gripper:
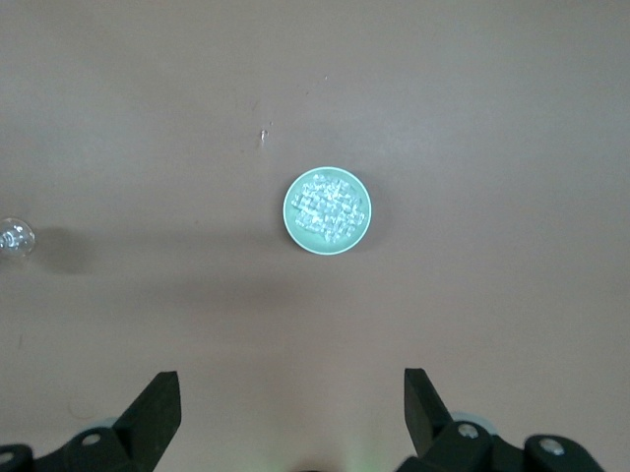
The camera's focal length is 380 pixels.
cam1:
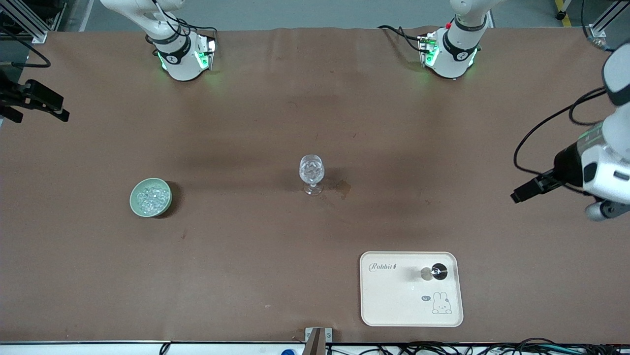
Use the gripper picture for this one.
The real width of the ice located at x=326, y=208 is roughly 4.2 in.
